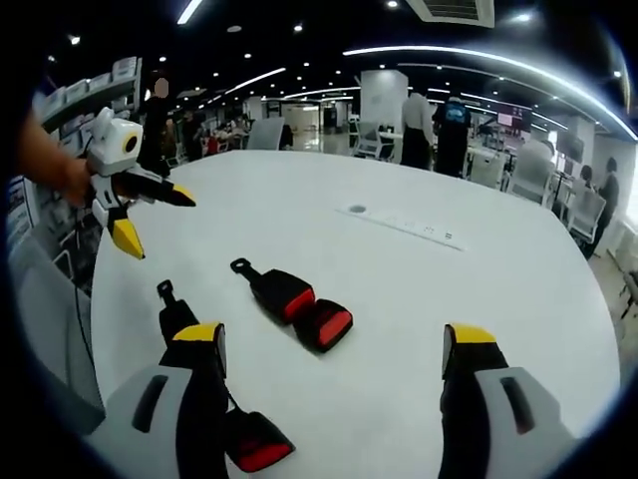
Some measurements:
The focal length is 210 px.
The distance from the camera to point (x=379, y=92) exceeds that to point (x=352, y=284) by 3.60 m.
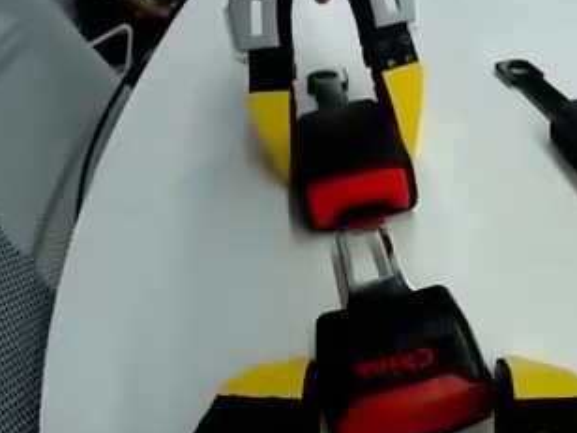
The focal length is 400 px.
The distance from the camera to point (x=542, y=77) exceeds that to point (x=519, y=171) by 0.04 m.
